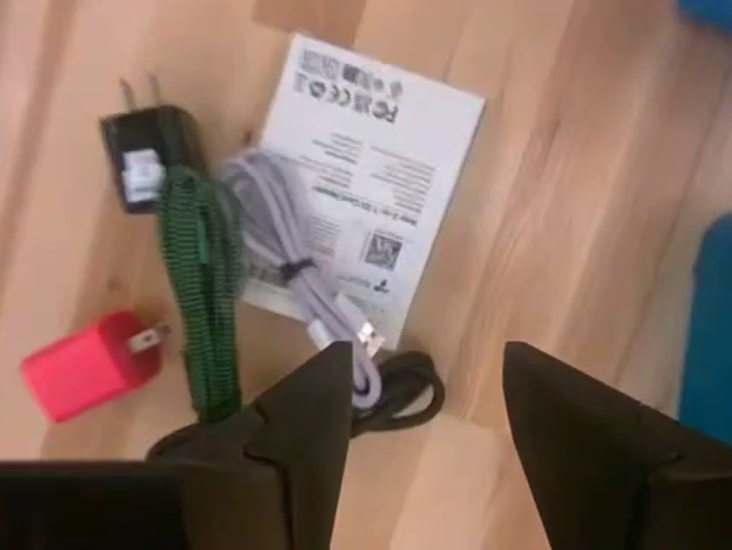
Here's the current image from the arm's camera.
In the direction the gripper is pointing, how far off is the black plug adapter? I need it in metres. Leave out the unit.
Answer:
0.110
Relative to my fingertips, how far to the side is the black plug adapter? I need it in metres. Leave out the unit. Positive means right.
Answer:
-0.103
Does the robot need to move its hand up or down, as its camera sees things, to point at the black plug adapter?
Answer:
up
